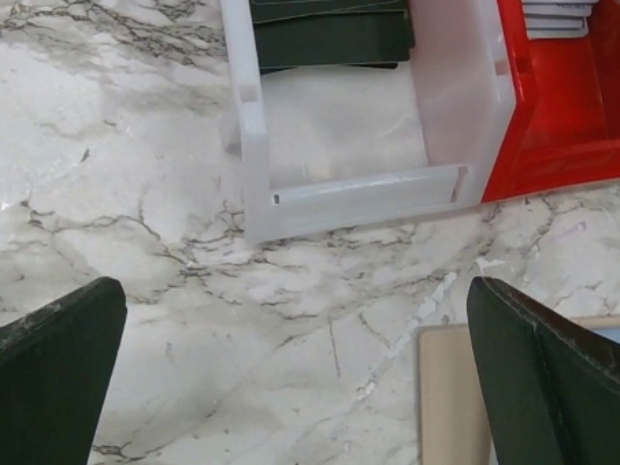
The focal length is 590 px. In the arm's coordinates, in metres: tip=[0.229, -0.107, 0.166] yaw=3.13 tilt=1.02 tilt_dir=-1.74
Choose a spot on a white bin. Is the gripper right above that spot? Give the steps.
White bin: at (367, 144)
Where the gripper would land: (236, 291)
Error right in the image ≈ 0.067 m
Error up in the image ≈ 0.078 m
Image right, in the arm's axes = (cos(yaw), sin(yaw)) = (cos(3.13), sin(3.13)) = (-1.000, 0.012)
Image up, in the arm's axes = (-sin(yaw), cos(yaw)) = (-0.012, -1.000)
Move = error right × image right + error up × image up = 0.067 × (-1.000, 0.012) + 0.078 × (-0.012, -1.000) = (-0.068, -0.077) m
New position = tip + move = (0.229, -0.107) + (-0.068, -0.077) = (0.161, -0.184) m
Length of the move = √((-0.068)² + (-0.077)²) = 0.103 m
Lined up (within 0.02 m)? 0.103 ≥ 0.02, so no
